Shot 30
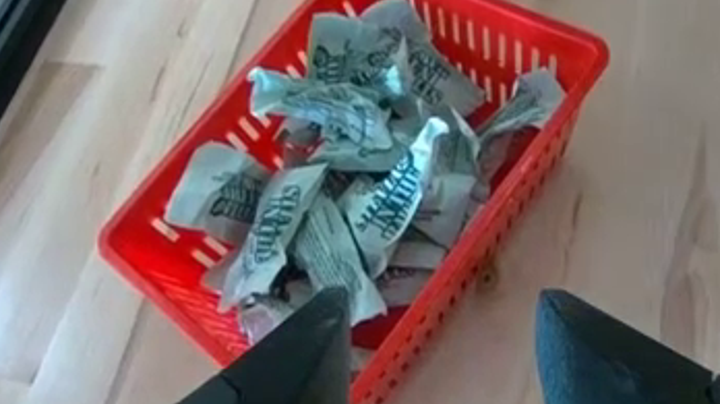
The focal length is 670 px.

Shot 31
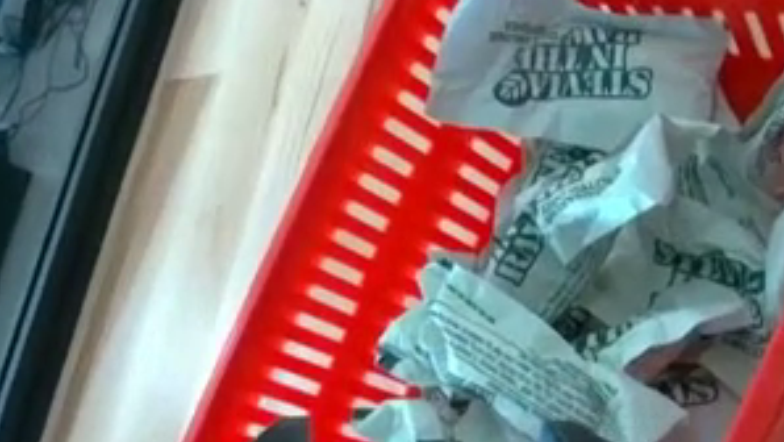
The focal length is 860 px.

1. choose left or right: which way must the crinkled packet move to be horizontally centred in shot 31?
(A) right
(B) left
(B) left
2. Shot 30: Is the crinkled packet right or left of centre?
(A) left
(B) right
(A) left
